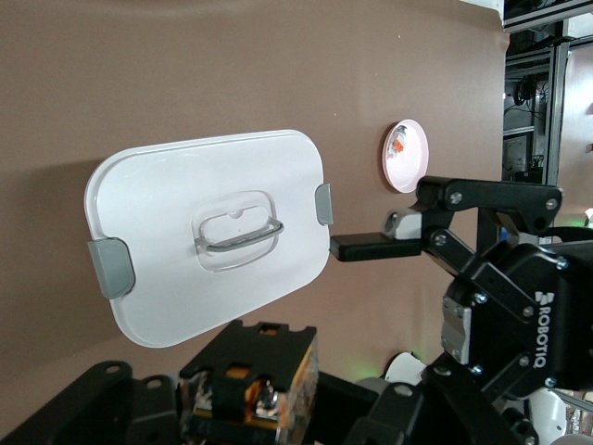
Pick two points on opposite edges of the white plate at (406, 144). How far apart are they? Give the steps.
True size ≈ 18.2 cm
Opposite edges: (405, 120), (405, 192)
Size in pixels = 192 - 120 = 72 px
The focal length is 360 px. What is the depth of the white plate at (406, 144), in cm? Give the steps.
Distance from the camera = focal length · true size / size in pixels = 360 · 18.2 / 72 = 91.0 cm
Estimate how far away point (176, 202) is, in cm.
41.4
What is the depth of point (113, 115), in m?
0.497
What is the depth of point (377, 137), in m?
0.856
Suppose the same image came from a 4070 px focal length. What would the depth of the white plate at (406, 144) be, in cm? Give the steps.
Distance from the camera = focal length · true size / size in pixels = 4070 · 18.2 / 72 = 1028.8 cm
